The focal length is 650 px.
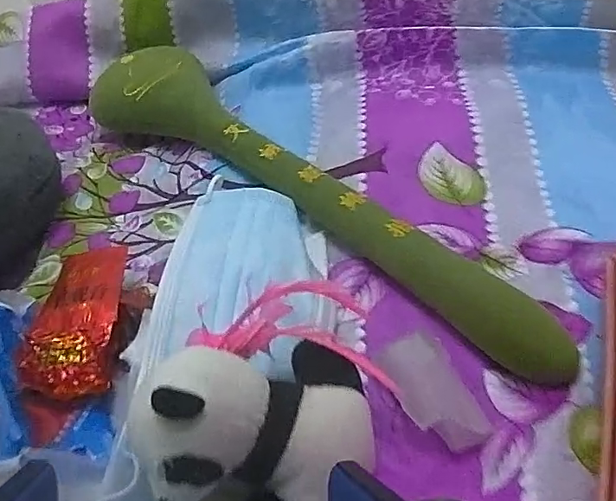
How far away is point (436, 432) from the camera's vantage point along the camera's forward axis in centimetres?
29.2

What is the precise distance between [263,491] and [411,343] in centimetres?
10.6

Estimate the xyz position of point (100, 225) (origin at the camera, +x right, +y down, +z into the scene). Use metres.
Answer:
(-0.144, -0.019, 0.435)

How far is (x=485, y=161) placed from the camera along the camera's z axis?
41.4 centimetres

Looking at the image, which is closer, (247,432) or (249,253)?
(247,432)

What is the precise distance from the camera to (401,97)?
46.9 centimetres

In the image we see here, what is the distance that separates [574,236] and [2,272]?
36.9cm

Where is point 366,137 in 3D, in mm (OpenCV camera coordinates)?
(42, -79, 443)

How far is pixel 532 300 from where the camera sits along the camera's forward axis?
312 millimetres

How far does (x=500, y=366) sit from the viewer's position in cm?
31.1

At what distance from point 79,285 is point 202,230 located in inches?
3.14

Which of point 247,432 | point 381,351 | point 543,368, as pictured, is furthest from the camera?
point 381,351

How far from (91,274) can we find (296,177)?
13.9 cm

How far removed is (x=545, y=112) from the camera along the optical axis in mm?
439

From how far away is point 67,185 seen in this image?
1.515 ft

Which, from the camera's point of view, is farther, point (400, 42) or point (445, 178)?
point (400, 42)

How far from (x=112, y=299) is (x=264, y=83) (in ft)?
0.794

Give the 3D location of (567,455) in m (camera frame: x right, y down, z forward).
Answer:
(0.122, 0.088, 0.266)

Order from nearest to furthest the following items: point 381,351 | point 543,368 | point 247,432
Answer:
point 247,432 < point 543,368 < point 381,351

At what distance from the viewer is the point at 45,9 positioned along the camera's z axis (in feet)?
1.850

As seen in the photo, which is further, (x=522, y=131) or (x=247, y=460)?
(x=522, y=131)

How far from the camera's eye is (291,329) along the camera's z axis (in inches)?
11.07

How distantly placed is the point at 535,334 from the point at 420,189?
0.134 metres
